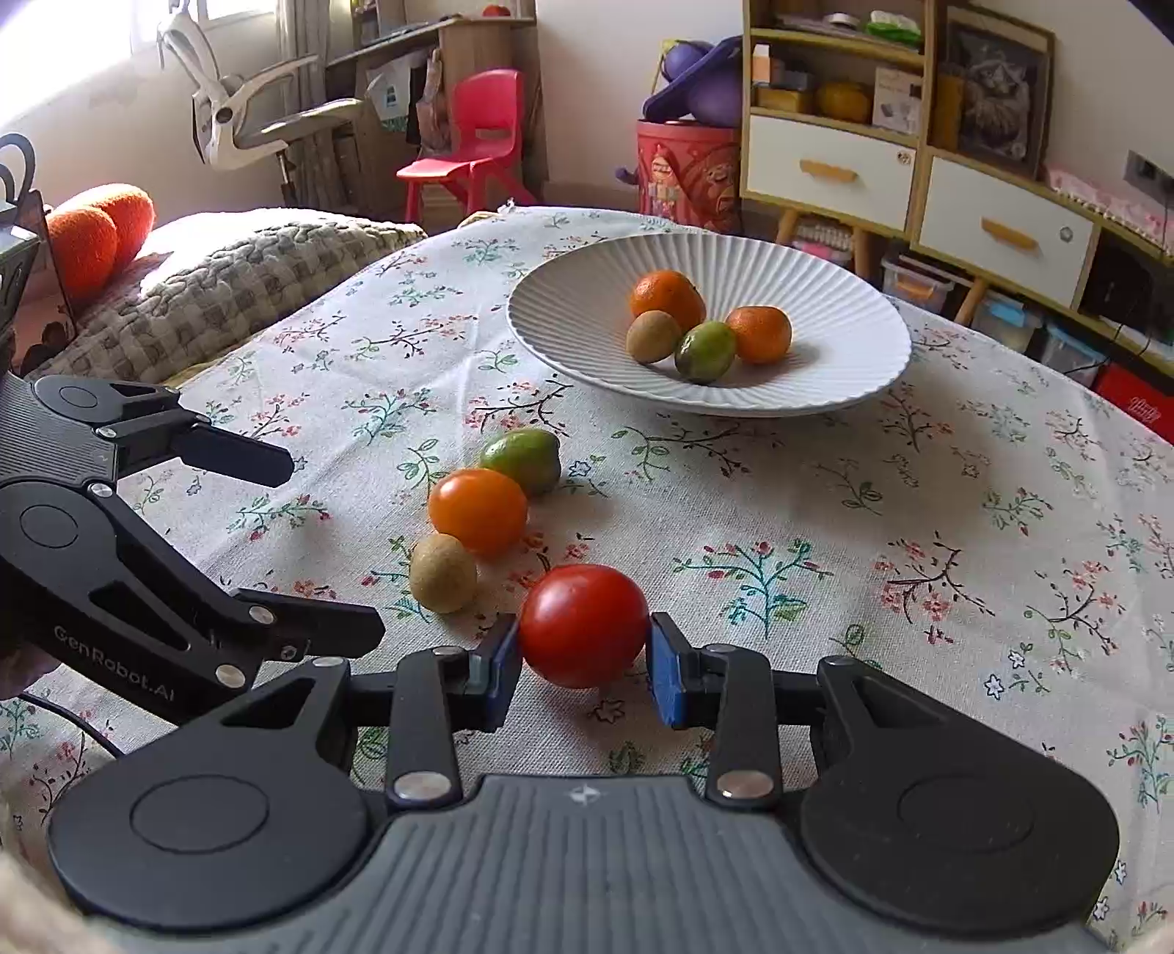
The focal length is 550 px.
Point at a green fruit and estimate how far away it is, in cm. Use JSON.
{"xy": [522, 459], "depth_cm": 20.7}
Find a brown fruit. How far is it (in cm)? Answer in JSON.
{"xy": [443, 572], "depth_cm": 17.3}
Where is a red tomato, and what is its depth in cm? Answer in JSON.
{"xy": [583, 624], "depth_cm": 12.6}
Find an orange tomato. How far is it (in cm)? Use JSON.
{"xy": [477, 510], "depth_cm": 18.8}
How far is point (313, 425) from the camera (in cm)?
26.4
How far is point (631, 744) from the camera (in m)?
0.15
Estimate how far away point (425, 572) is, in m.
0.17
